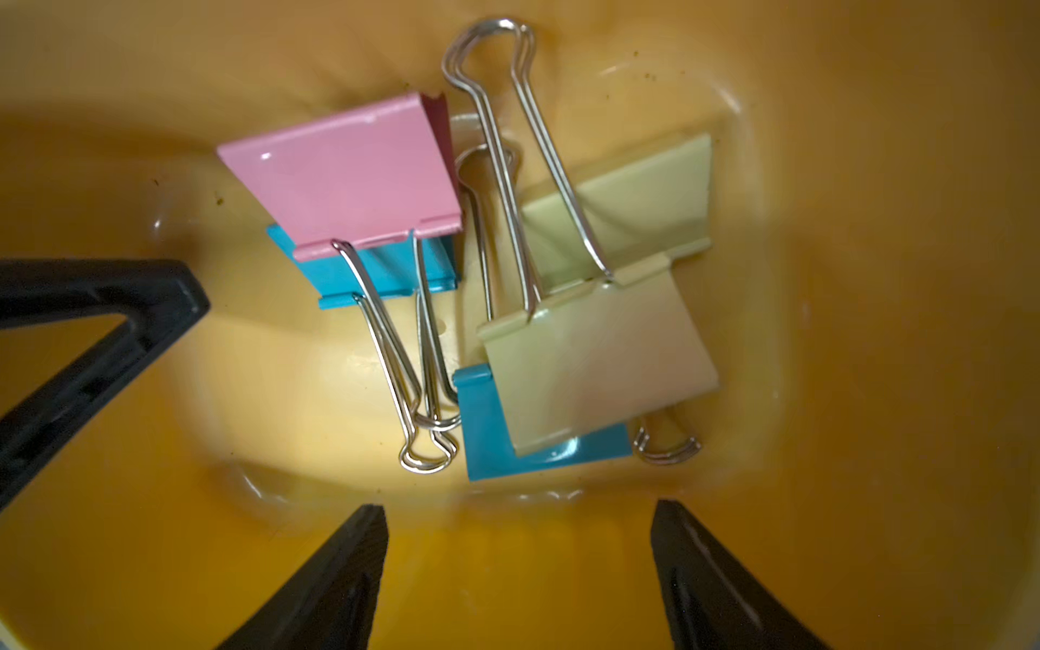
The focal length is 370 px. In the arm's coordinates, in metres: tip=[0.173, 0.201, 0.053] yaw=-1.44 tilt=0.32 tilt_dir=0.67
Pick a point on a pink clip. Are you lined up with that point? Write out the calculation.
Pink clip: at (352, 177)
Spot straight below the gripper: (527, 479)
Gap right in the image ≈ -0.044 m
Gap up in the image ≈ 0.084 m
Image right, in the arm's axes = (cos(yaw), sin(yaw)) = (cos(-1.44), sin(-1.44)) = (0.130, -0.991)
Image up, in the arm's axes = (-sin(yaw), cos(yaw)) = (0.991, 0.130)
Move = gap right * image right + gap up * image up = -0.044 * (0.130, -0.991) + 0.084 * (0.991, 0.130) = (0.078, 0.055) m
New position = tip + move = (0.173, 0.201) + (0.078, 0.055) = (0.251, 0.256) m
Length of the move = sqrt(0.078^2 + 0.055^2) = 0.095 m
Lined up (within 0.02 m)? 0.095 >= 0.02, so no
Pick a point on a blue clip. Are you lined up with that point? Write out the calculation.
Blue clip: at (388, 260)
Spot straight below the gripper: (527, 479)
Gap right in the image ≈ -0.045 m
Gap up in the image ≈ 0.063 m
Image right, in the arm's axes = (cos(yaw), sin(yaw)) = (cos(-1.44), sin(-1.44)) = (0.130, -0.991)
Image up, in the arm's axes = (-sin(yaw), cos(yaw)) = (0.991, 0.130)
Move = gap right * image right + gap up * image up = -0.045 * (0.130, -0.991) + 0.063 * (0.991, 0.130) = (0.057, 0.053) m
New position = tip + move = (0.173, 0.201) + (0.057, 0.053) = (0.230, 0.254) m
Length of the move = sqrt(0.057^2 + 0.053^2) = 0.078 m
Lined up (within 0.02 m)? 0.078 >= 0.02, so no
